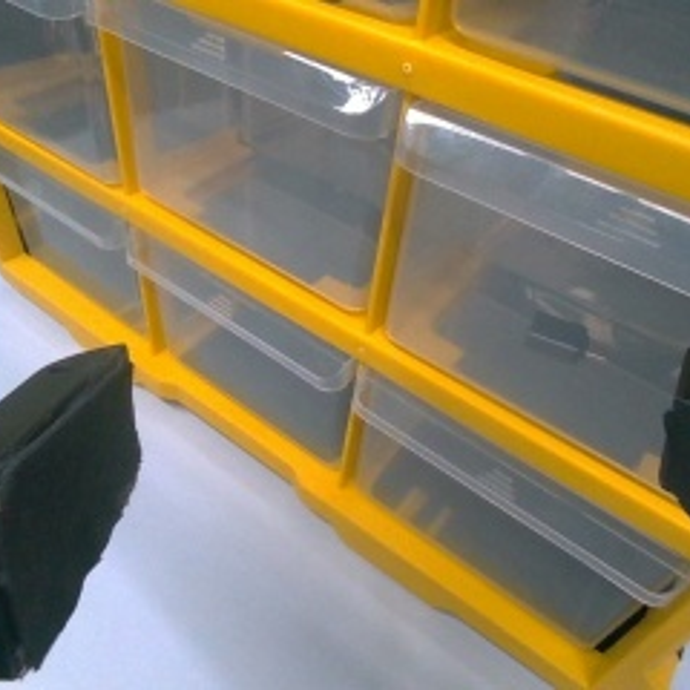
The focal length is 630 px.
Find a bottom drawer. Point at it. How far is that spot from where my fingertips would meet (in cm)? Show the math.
Where the fingertips would meet: pixel (384, 380), depth ≈ 11.2 cm
Bottom drawer: pixel (562, 550), depth ≈ 20.7 cm
Ahead = object depth - fingertip depth = 20.7 - 11.2 = 9.5 cm
Right of the fingertips ≈ 6.7 cm
Down from the fingertips ≈ 6.2 cm
Total distance = sqrt(ahead^2 + right^2 + down^2) = sqrt(9.5^2 + 6.7^2 + 6.2^2) = 13.2 cm
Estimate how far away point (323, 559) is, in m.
0.28
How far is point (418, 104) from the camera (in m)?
0.15
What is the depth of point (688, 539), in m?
0.17
